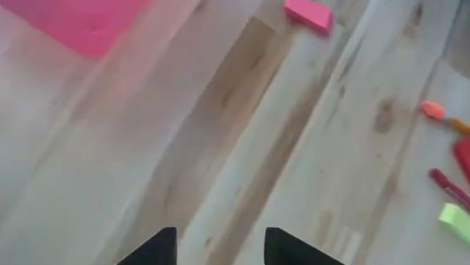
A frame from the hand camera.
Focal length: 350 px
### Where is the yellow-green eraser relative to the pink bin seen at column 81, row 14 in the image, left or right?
Right

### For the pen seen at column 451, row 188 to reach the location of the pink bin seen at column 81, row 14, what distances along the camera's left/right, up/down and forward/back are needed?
Left 32.3 cm, up 13.4 cm, back 5.4 cm

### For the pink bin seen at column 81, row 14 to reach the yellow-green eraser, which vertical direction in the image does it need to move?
Down

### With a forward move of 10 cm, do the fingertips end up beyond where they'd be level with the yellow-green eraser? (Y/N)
N

